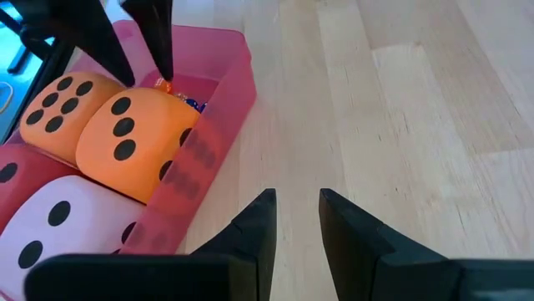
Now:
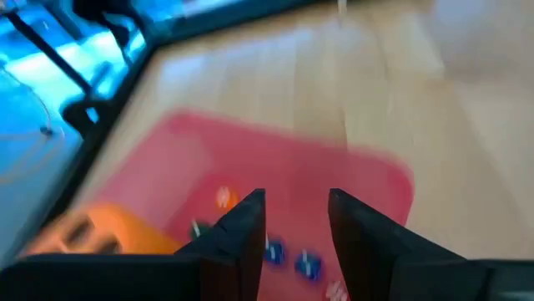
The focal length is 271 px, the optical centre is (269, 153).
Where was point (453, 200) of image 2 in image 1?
[300, 71]
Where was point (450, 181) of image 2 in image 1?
[301, 61]
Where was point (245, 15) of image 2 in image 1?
out of view
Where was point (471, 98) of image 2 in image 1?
[327, 12]
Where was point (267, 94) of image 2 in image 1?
[196, 16]
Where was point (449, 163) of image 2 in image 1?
[303, 51]
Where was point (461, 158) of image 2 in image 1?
[310, 48]
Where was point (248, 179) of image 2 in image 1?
[179, 73]
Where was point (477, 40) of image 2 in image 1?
out of view
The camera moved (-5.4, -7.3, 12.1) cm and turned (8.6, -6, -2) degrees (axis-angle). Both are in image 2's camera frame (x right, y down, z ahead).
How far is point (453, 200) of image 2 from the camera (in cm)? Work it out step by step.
In image 1: (300, 71)
Lens distortion: small
With the camera's turn undone = (300, 71) rotated by (-8.6, 6, 2) degrees = (330, 114)
Parallax in x = 330 - 453 = -123 px
Pixels from centre = 330 - 269 = 61 px
Depth = (focal length * move right - pixels from centre * move ahead) / parallax = (271 * (-5.4) - 61 * 12.1) / (-123) = (-1463.4 - 738.1) / (-123) = -2201.5 / (-123) = 17.9 cm
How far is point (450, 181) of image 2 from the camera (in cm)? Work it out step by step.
In image 1: (301, 61)
Lens distortion: small
With the camera's turn undone = (301, 61) rotated by (-8.6, 6, 2) degrees = (331, 105)
Parallax in x = 331 - 450 = -119 px
Pixels from centre = 331 - 269 = 62 px
Depth = (focal length * move right - pixels from centre * move ahead) / parallax = (271 * (-5.4) - 62 * 12.1) / (-119) = (-1463.4 - 750.2) / (-119) = -2213.6 / (-119) = 18.6 cm
